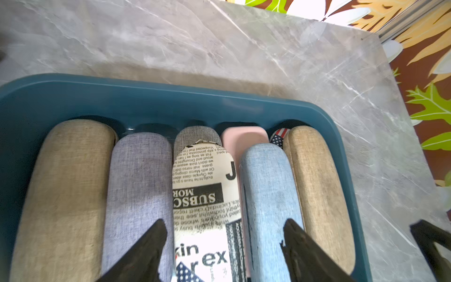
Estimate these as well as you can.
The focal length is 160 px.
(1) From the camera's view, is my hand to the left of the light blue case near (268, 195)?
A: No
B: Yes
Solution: B
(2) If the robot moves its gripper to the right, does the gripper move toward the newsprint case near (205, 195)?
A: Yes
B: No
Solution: B
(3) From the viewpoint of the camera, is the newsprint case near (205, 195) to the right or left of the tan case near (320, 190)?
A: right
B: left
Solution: B
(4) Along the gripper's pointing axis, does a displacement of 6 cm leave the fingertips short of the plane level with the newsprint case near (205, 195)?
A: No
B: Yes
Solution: A
